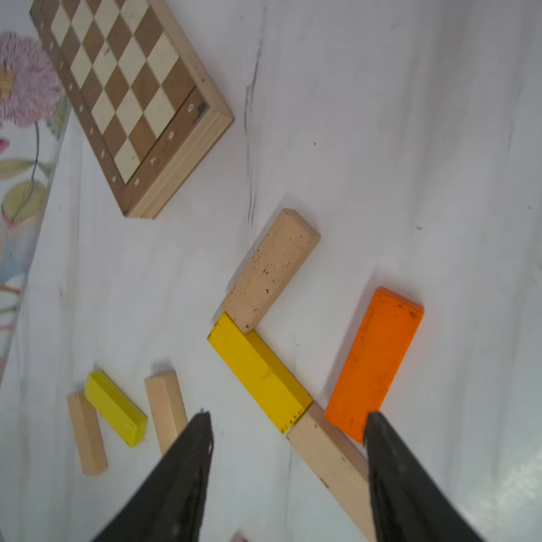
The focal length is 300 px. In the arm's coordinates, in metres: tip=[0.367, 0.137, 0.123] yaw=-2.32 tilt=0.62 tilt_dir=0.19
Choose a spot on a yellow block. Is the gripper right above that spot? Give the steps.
Yellow block: pixel (282, 398)
Going straight down, the gripper lands at: (369, 334)
Gap right in the picture: about -0.058 m
Gap up in the picture: about -0.052 m
Picture right, in the arm's axes = (cos(yaw), sin(yaw)) = (cos(-2.32), sin(-2.32)) = (-0.681, -0.732)
Picture up, in the arm's axes = (-sin(yaw), cos(yaw)) = (0.732, -0.681)
Move = gap right * picture right + gap up * picture up = -0.058 * (-0.681, -0.732) + (-0.052) * (0.732, -0.681) = (0.001, 0.078) m
New position = tip + move = (0.367, 0.137) + (0.001, 0.078) = (0.368, 0.215) m
Distance to move = sqrt(0.001^2 + 0.078^2) = 0.078 m
Lined up (within 0.02 m)? 0.078 >= 0.02, so no
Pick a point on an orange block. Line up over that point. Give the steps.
Orange block: pixel (393, 317)
Going straight down, the gripper lands at: (369, 334)
Gap right in the picture: about 0.012 m
Gap up in the picture: about 0.012 m
Picture right, in the arm's axes = (cos(yaw), sin(yaw)) = (cos(-2.32), sin(-2.32)) = (-0.681, -0.732)
Picture up, in the arm's axes = (-sin(yaw), cos(yaw)) = (0.732, -0.681)
Move = gap right * picture right + gap up * picture up = 0.012 * (-0.681, -0.732) + 0.012 * (0.732, -0.681) = (0.001, -0.017) m
New position = tip + move = (0.367, 0.137) + (0.001, -0.017) = (0.368, 0.120) m
Distance to move = sqrt(0.001^2 + (-0.017)^2) = 0.017 m
Lined up before the move (within 0.02 m)? 0.017 < 0.02, so yes
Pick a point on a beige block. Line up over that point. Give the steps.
Beige block: pixel (291, 240)
Going straight down, the gripper lands at: (369, 334)
Gap right in the picture: about -0.053 m
Gap up in the picture: about 0.051 m
Picture right, in the arm's axes = (cos(yaw), sin(yaw)) = (cos(-2.32), sin(-2.32)) = (-0.681, -0.732)
Picture up, in the arm's axes = (-sin(yaw), cos(yaw)) = (0.732, -0.681)
Move = gap right * picture right + gap up * picture up = -0.053 * (-0.681, -0.732) + 0.051 * (0.732, -0.681) = (0.073, 0.004) m
New position = tip + move = (0.367, 0.137) + (0.073, 0.004) = (0.440, 0.141) m
Distance to move = sqrt(0.073^2 + 0.004^2) = 0.073 m
Lined up before the move (within 0.02 m)? 0.073 >= 0.02, so no
